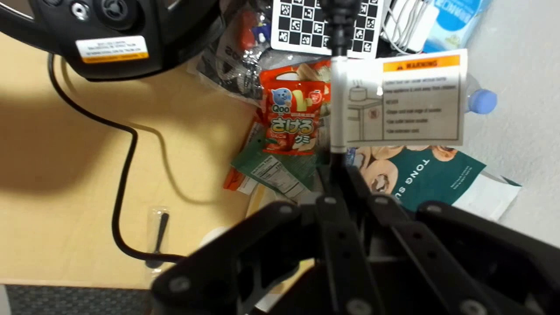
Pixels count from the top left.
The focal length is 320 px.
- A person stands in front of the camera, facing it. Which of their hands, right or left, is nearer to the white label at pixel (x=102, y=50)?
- right
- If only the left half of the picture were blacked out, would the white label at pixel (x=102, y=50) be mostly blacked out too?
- yes
